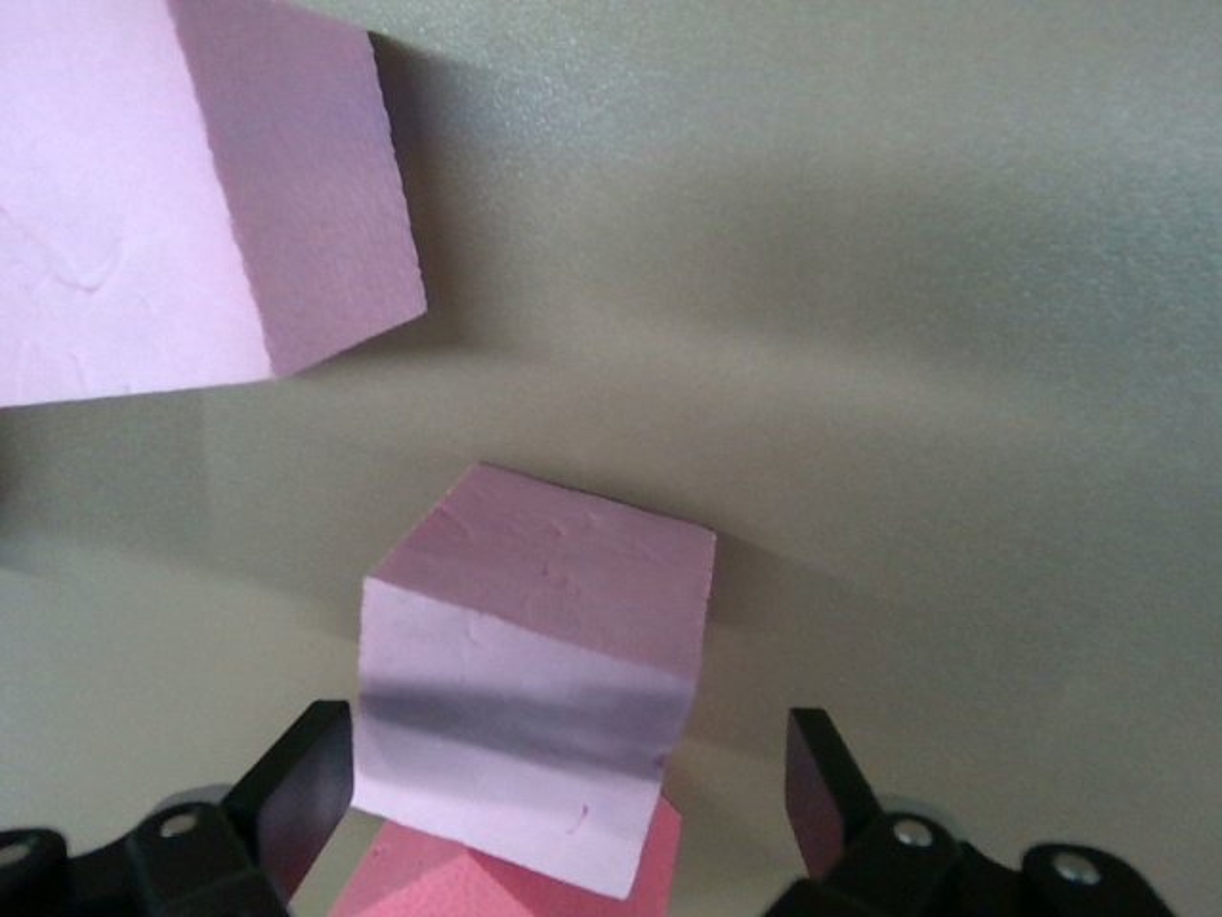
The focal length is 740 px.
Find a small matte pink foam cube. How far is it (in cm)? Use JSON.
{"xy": [531, 621], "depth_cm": 13.5}
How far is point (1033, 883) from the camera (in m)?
0.095
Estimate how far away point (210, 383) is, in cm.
12.3
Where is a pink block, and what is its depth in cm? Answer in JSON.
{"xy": [413, 874], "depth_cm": 16.8}
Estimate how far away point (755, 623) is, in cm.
19.1
